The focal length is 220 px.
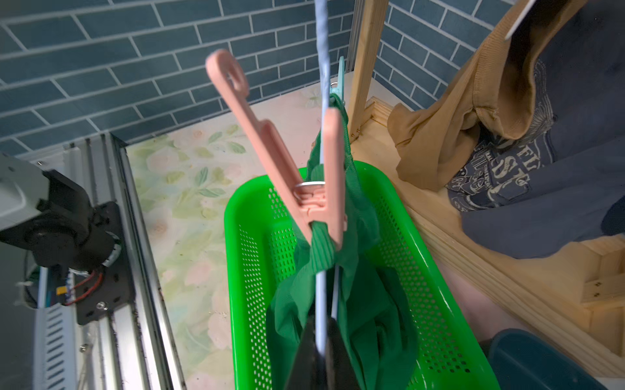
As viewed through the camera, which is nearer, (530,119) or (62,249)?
(530,119)

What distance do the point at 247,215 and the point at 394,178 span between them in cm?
32.6

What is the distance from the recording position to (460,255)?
0.368m

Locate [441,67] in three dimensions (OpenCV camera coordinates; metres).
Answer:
(0.311, -0.310, 0.539)

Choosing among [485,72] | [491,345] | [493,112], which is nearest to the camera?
[485,72]

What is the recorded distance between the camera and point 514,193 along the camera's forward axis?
1.004ft

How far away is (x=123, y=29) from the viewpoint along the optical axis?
42.4 centimetres

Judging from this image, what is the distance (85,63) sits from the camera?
1.405 ft

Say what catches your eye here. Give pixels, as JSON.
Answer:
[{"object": "light-blue hanger", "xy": [323, 67]}, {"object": "pink clothespin", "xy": [304, 188]}]

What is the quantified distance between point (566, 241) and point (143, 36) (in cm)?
78.0

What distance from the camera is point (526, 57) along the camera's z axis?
0.246 meters

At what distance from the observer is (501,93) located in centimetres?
26.4

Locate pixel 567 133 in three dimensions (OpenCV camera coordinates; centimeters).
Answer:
(30.1, -7.7, 26.1)

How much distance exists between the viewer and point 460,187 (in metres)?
0.418

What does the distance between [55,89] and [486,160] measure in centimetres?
83.0

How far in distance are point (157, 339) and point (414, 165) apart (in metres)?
0.497

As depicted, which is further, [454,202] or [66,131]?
[66,131]

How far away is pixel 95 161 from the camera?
1.576ft
